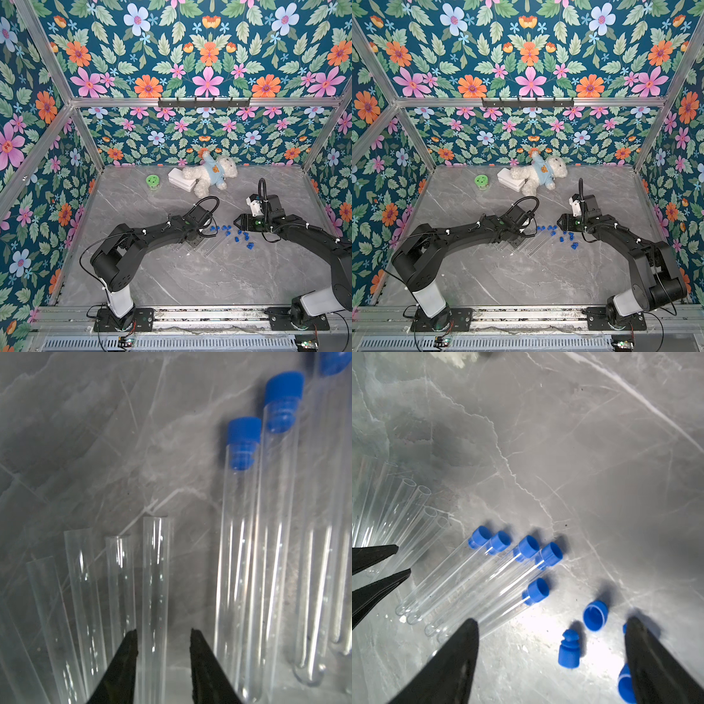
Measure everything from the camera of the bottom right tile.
lateral/vertical alignment correction for the loose stopper @ x=569, y=650
In millimeters, please. Reply in plain English. Just 16 millimetres right and 64 millimetres down.
Please estimate how far the loose stopper @ x=569, y=650 lies ahead of the gripper tips along its pointing axis. In millimeters, please. Reply in plain English. I'd say 32 millimetres.
